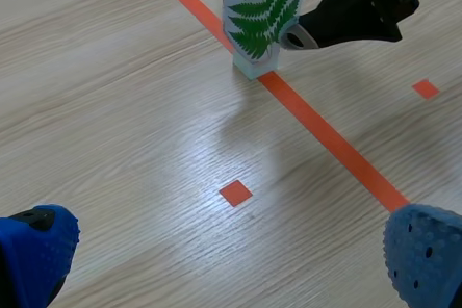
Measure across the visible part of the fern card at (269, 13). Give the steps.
Physical size ≈ 6.1 cm
Edge pixels: (223, 13), (297, 13)
Size in pixels = 297 − 223 = 74 px
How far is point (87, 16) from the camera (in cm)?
45.3
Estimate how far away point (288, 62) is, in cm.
40.8
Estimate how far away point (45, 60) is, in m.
0.42
